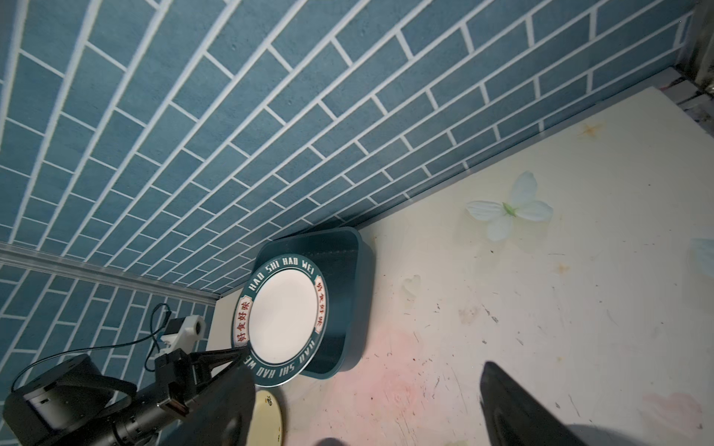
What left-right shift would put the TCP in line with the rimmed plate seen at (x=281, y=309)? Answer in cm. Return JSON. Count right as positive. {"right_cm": -12.9}
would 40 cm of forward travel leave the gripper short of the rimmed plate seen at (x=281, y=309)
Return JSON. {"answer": false}
